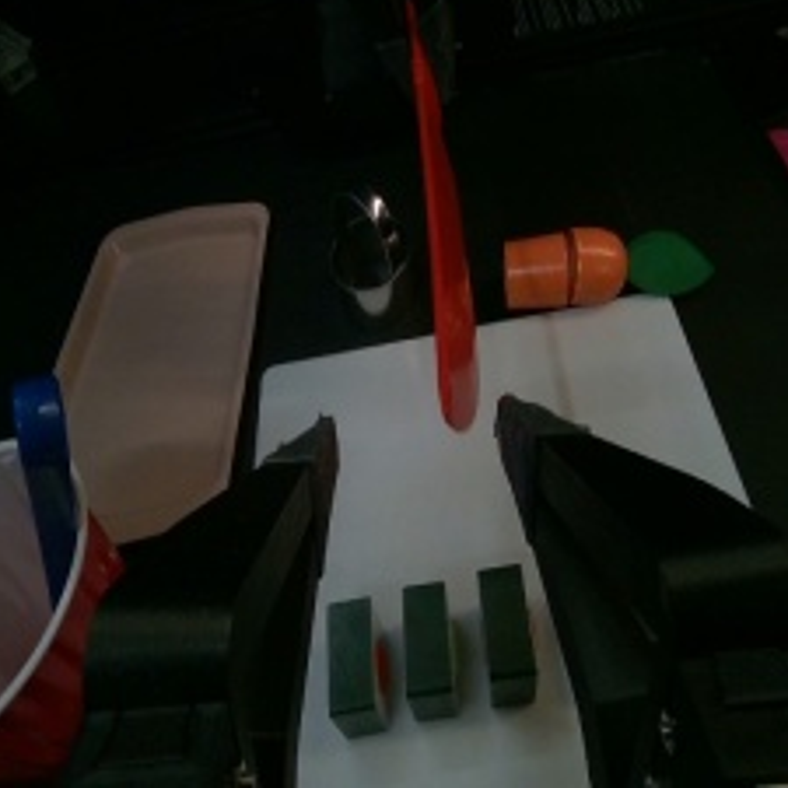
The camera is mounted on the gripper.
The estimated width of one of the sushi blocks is 1.9 cm.
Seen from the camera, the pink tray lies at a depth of 39.2 cm.
